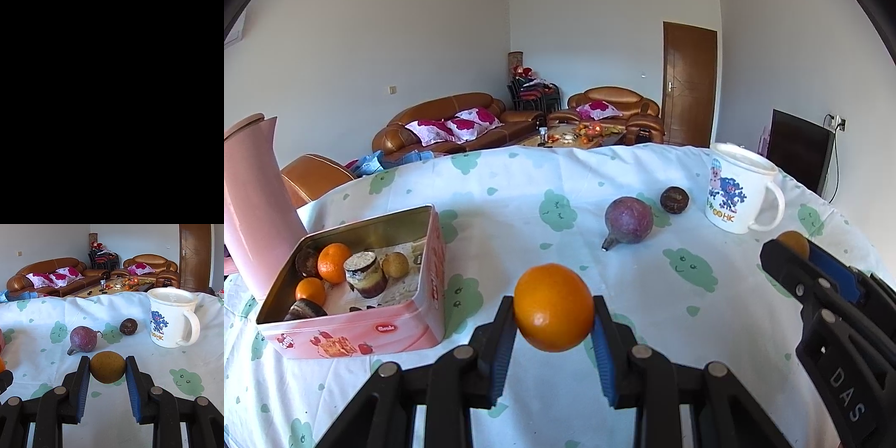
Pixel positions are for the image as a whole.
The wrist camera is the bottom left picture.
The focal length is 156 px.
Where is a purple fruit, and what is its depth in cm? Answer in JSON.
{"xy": [83, 339], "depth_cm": 25.9}
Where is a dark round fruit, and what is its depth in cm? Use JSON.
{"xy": [129, 326], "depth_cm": 32.9}
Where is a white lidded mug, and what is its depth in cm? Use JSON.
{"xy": [172, 316], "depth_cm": 25.1}
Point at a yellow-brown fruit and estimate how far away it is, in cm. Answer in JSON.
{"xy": [107, 366], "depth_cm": 10.8}
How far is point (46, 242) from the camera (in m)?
2.946
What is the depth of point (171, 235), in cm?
340.8
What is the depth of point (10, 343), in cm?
31.5
